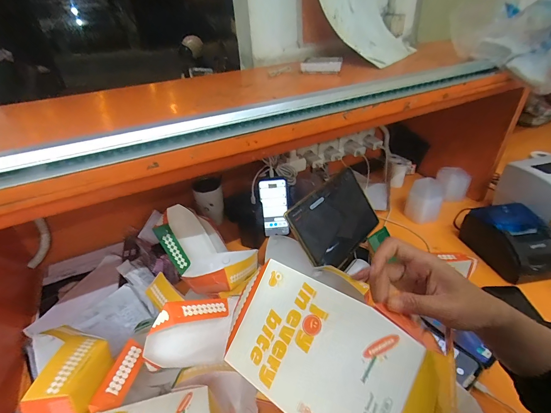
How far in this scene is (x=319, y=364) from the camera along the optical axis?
248 millimetres

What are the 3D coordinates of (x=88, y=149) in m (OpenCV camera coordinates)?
(-0.211, -0.065, 0.341)

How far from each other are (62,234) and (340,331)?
31.33 inches

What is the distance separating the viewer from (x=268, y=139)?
0.432 metres

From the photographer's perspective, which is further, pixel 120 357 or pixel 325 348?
pixel 120 357

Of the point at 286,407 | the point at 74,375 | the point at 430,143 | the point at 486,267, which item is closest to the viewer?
the point at 286,407

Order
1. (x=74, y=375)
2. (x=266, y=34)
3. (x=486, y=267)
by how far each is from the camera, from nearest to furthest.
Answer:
(x=74, y=375) → (x=486, y=267) → (x=266, y=34)

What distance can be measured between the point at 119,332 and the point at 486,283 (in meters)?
0.776

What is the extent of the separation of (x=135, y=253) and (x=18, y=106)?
0.400m

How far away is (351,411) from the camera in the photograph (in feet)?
0.746

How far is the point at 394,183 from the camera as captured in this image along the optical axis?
1.004 m

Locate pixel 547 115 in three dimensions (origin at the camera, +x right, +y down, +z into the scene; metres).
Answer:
(1.106, -0.372, 1.223)

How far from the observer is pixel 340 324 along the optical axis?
0.836 ft

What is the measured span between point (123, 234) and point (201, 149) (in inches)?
23.50

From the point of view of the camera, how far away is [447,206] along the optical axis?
0.921 meters

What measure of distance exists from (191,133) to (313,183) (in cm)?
62.9

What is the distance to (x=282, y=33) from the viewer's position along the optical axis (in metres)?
0.853

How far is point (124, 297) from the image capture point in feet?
2.161

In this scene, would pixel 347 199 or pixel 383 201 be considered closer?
pixel 347 199

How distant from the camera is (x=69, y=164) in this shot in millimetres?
336

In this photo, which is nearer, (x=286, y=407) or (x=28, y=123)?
(x=286, y=407)

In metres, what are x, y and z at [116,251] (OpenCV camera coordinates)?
(-0.431, 0.123, 0.816)

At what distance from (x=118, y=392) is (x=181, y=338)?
10.1 cm
